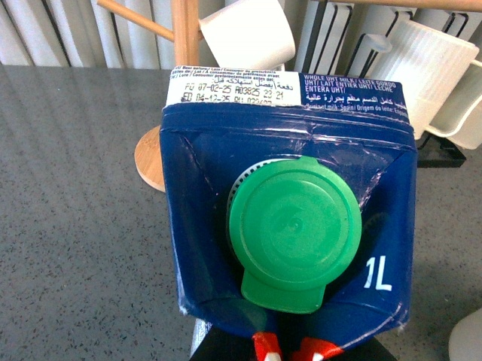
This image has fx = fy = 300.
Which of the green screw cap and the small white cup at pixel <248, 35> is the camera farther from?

The small white cup, I'd say.

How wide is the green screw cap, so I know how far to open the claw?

Somewhere near 3.1 centimeters.

